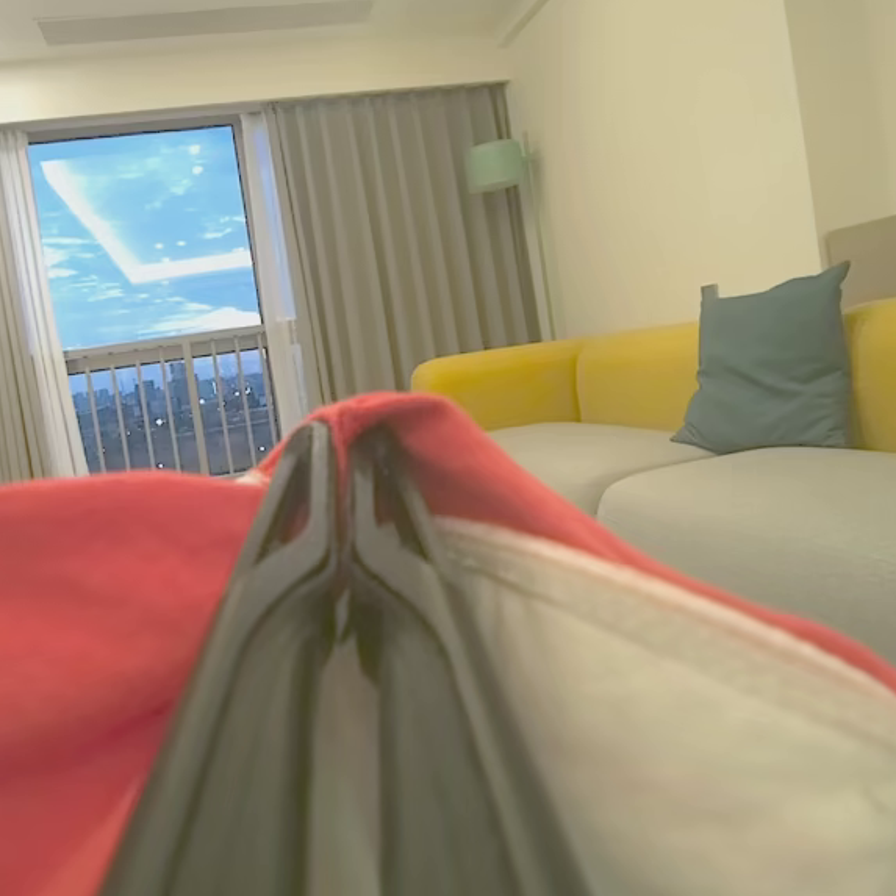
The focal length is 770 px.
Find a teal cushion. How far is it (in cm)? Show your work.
Pixel: (768, 402)
Edge pixels: (700, 360), (848, 357)
Size in pixels = √((848 − 700)² + (360 − 357)²) = 148 px
True size ≈ 35.3 cm
Distance from the camera = focal length × true size / size in pixels = 770 × 35.3 / 148 = 183.7 cm
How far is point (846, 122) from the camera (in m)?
2.182
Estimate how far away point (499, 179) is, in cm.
378.0
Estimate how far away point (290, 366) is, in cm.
383.4
